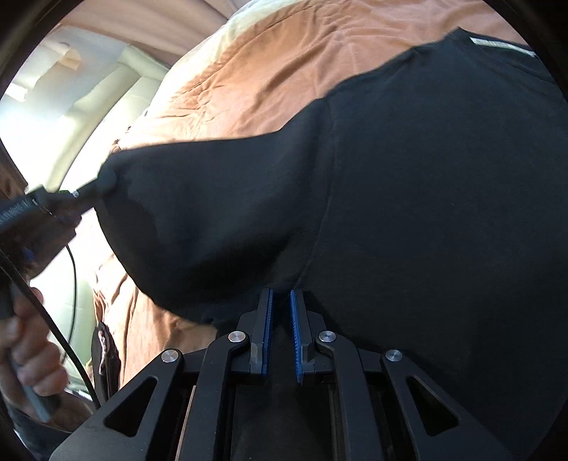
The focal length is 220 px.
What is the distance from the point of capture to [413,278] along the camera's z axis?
8.7cm

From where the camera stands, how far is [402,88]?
4.56 inches

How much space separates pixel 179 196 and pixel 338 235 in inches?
4.34

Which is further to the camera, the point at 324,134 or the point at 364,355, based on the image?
the point at 324,134

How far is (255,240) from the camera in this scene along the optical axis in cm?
13.5

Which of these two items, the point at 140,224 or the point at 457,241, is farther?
the point at 140,224

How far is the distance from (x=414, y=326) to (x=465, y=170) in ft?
0.27

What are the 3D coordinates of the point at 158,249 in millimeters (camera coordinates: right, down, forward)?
(-86, 8, 142)

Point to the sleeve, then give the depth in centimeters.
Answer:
(198, 212), 14.6 centimeters

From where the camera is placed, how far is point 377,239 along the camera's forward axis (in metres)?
0.10

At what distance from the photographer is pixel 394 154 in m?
0.11

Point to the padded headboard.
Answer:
(106, 99)

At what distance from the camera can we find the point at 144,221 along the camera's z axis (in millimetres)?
141

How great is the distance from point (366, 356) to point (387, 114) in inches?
5.34

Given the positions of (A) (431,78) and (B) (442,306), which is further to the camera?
(A) (431,78)

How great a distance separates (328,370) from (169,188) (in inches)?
5.92

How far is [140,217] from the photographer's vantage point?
14.0 cm

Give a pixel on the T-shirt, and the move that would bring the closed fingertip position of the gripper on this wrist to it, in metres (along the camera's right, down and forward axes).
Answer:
(426, 195), offset (0.070, -0.058, -0.037)

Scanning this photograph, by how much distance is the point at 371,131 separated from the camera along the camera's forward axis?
12.0 centimetres

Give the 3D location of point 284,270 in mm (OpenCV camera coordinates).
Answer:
(2, 19, 133)
